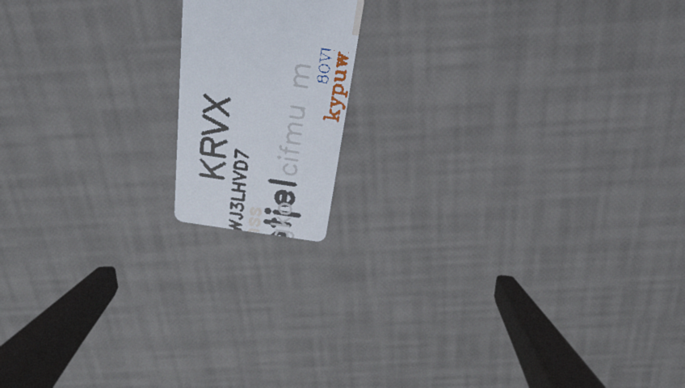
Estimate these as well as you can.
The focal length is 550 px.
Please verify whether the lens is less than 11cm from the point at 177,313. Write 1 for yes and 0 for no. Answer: 0
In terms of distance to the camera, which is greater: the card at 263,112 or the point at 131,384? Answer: point at 131,384
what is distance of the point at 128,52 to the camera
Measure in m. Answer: 0.174
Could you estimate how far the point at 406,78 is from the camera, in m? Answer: 0.176
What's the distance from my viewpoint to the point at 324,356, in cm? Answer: 22.0
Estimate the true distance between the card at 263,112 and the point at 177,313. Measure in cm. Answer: 8.8
